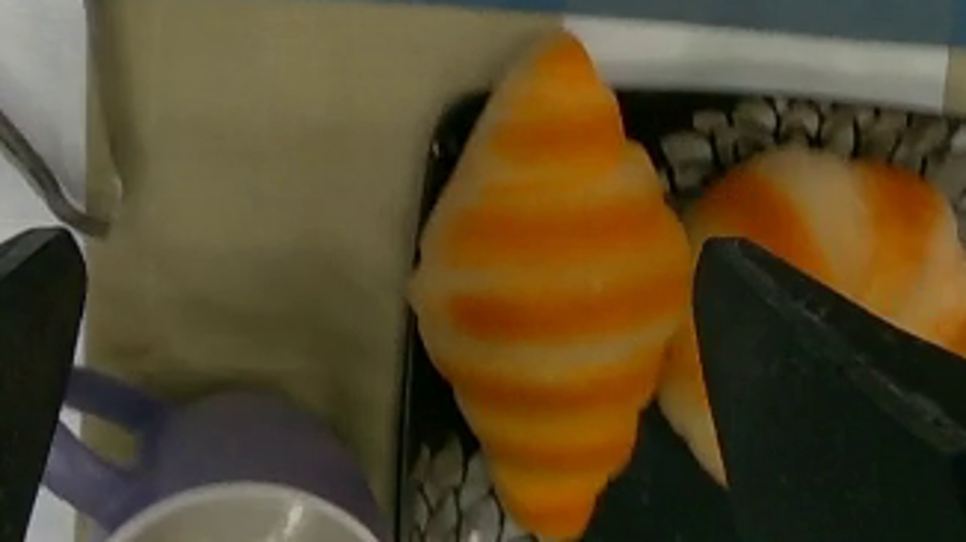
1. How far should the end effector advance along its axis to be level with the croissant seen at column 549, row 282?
0.078 m
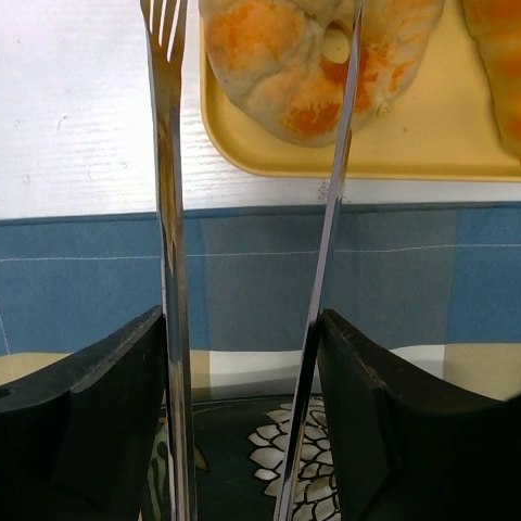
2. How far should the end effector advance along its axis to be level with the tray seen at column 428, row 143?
0.104 m
